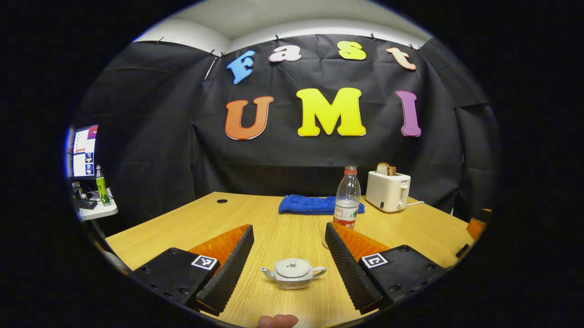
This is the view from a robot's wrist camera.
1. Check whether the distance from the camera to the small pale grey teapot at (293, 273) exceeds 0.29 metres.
No
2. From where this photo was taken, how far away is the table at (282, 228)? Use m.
Looks like 0.407 metres.
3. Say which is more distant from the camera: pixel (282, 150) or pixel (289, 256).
Pixel (282, 150) is deeper.
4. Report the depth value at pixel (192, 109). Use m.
The camera is 0.742 metres from pixel (192, 109).
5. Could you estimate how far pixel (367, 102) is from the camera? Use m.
I'd say 0.615 metres.
